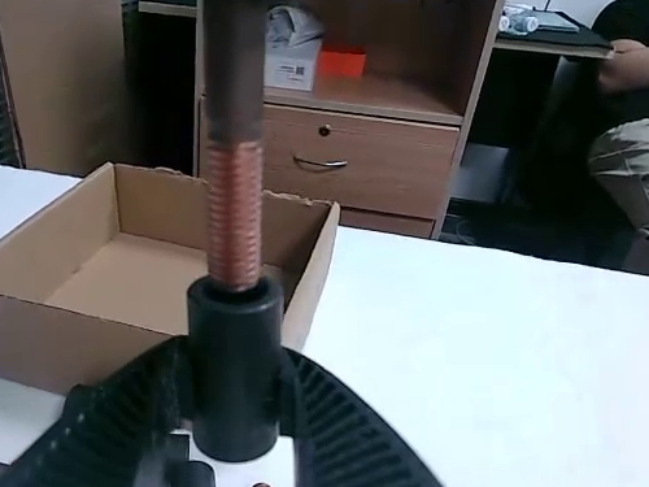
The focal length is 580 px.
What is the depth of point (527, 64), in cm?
162.9
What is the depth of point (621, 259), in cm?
136.4
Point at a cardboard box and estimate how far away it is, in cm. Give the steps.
Location: (290, 65)
Opposite edges: (290, 89), (294, 46)
Span in the image = √((294 − 290)² + (89 − 46)²) = 43 px
Real span ≈ 9.0 cm
Distance from the camera = focal length × real span ÷ span in the image = 580 × 9.0 ÷ 43 = 121.4 cm
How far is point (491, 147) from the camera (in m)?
1.85
